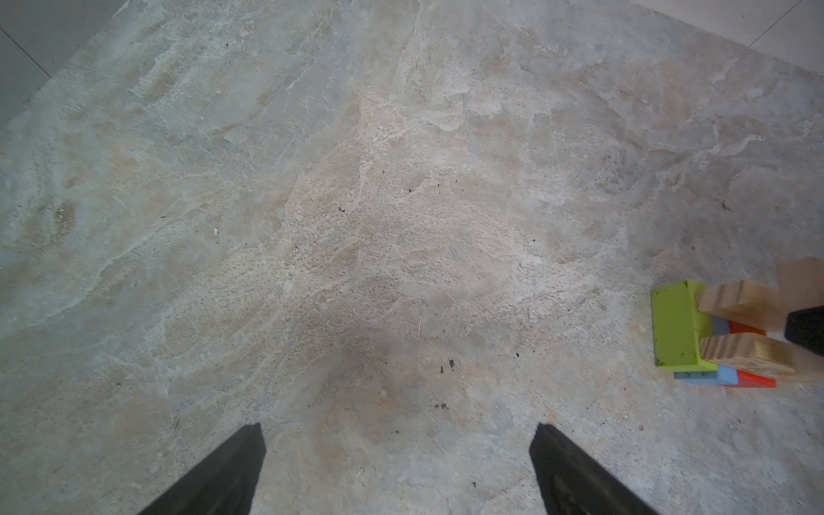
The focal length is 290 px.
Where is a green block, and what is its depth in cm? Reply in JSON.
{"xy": [682, 326], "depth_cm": 20.9}
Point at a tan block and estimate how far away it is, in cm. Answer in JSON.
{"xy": [739, 295], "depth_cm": 18.4}
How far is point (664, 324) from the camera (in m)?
0.22
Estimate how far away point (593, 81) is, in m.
0.32
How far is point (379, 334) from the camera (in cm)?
19.9
